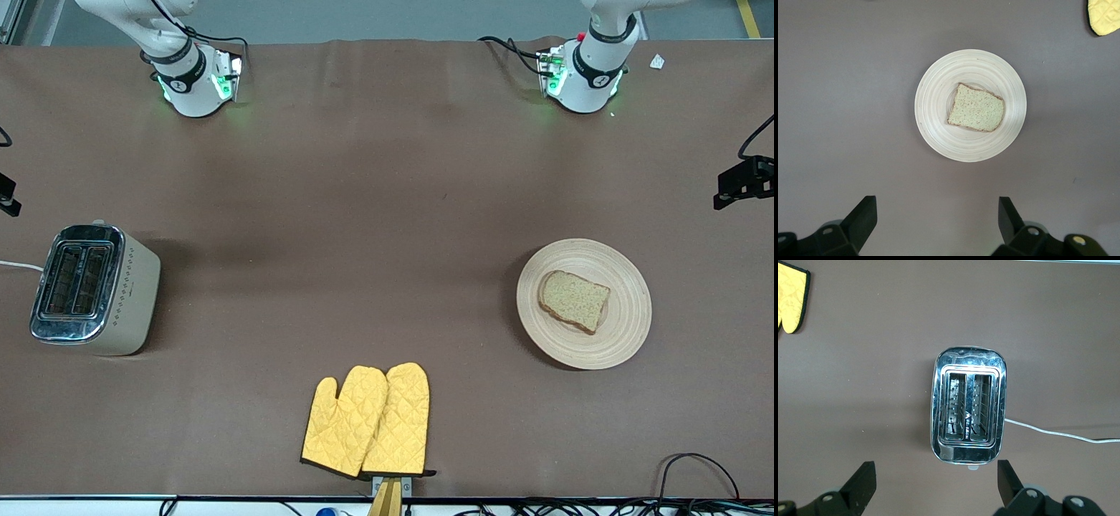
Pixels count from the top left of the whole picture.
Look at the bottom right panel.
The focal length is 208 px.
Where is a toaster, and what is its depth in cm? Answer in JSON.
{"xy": [970, 404], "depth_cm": 43.3}
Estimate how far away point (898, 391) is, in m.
0.607
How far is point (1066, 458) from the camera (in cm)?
62.7
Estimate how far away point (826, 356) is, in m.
0.595
